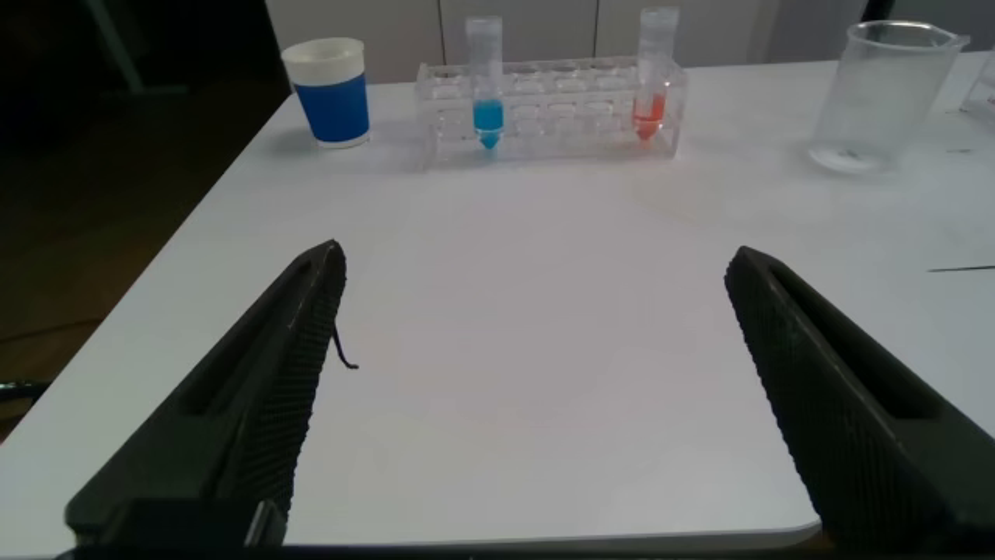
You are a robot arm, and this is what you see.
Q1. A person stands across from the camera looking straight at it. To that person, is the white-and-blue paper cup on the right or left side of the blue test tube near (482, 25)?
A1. right

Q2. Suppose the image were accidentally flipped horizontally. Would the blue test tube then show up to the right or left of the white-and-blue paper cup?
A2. left

